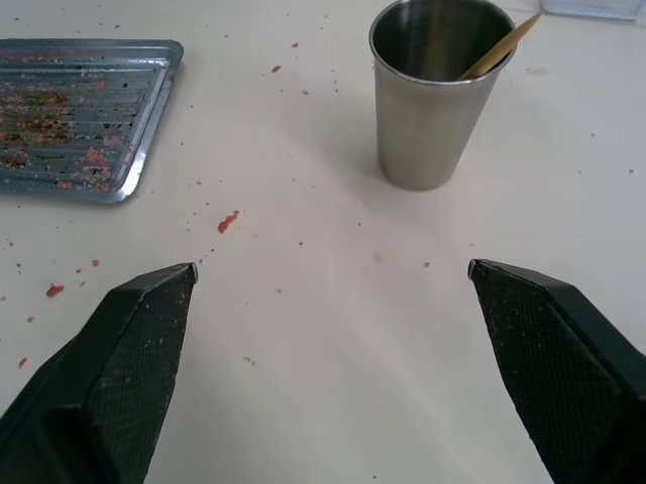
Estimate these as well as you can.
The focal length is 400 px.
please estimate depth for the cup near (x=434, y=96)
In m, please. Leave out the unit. 0.194
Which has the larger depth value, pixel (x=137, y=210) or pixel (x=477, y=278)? pixel (x=137, y=210)
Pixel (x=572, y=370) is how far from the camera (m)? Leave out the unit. 0.065
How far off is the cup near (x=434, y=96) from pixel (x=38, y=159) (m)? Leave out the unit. 0.288
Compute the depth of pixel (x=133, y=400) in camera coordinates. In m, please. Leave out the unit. 0.067
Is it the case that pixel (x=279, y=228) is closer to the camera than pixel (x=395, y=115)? Nope
